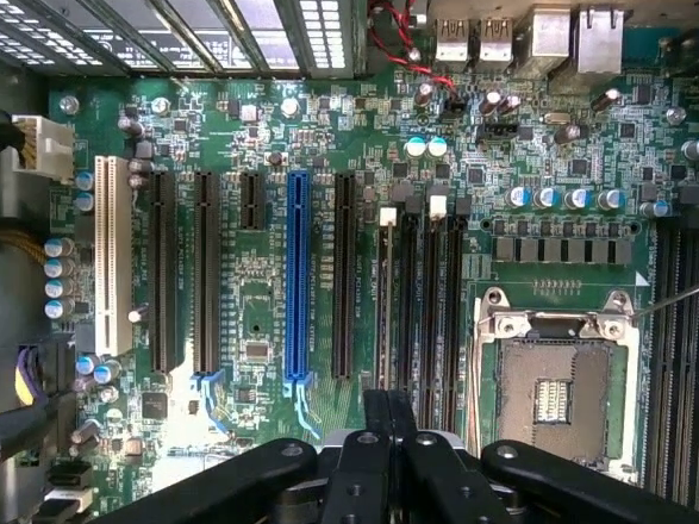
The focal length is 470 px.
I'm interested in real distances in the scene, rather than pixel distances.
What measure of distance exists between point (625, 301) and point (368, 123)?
14.1 centimetres

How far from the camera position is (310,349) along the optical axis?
0.214 meters

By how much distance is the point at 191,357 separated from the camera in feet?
0.709

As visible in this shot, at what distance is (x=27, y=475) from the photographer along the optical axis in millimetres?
212

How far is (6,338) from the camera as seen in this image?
0.198 metres

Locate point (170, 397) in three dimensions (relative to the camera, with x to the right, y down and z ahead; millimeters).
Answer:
(-83, 63, 217)

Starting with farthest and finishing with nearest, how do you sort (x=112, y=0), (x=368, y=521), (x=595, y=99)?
(x=595, y=99)
(x=112, y=0)
(x=368, y=521)

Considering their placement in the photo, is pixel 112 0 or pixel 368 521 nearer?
pixel 368 521

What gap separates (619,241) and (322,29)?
15.2 centimetres

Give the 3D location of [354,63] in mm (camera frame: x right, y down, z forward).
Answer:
(2, -82, 193)

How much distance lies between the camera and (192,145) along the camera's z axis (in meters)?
0.211

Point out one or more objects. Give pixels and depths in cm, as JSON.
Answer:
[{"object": "empty processor socket", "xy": [554, 381], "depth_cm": 21.0}]

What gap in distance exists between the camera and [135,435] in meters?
0.219

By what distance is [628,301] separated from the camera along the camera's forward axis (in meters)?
0.209

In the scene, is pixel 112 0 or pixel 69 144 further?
pixel 69 144

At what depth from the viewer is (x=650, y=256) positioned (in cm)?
20.8

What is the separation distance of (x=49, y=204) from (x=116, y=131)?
0.150ft
